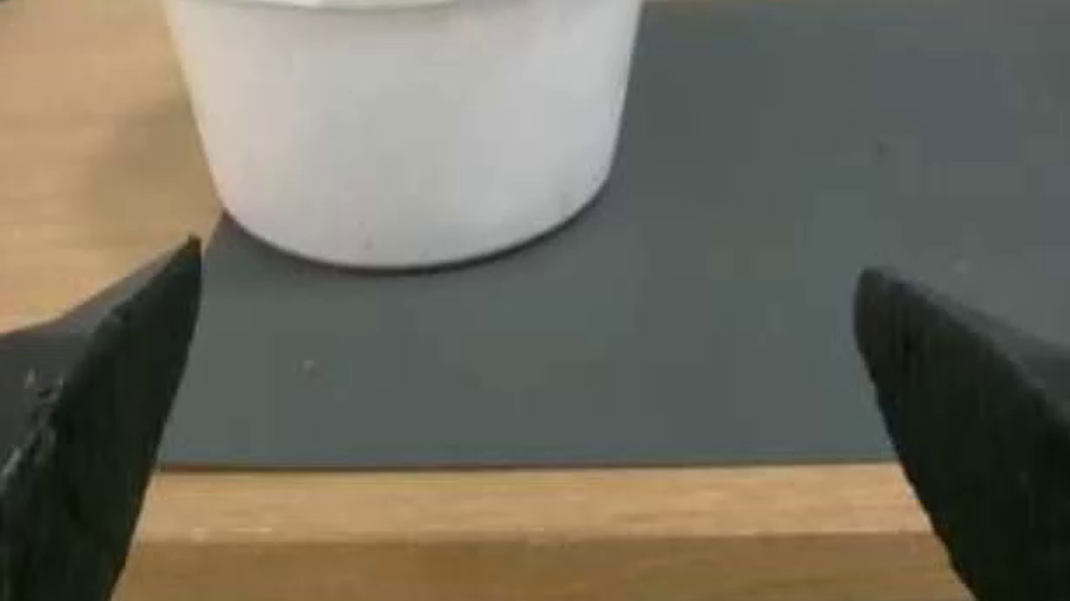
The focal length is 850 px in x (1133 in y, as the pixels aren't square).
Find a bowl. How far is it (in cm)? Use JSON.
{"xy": [408, 56], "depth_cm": 29.5}
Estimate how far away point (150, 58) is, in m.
0.563
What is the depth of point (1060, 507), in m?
0.087
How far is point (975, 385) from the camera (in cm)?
10.0
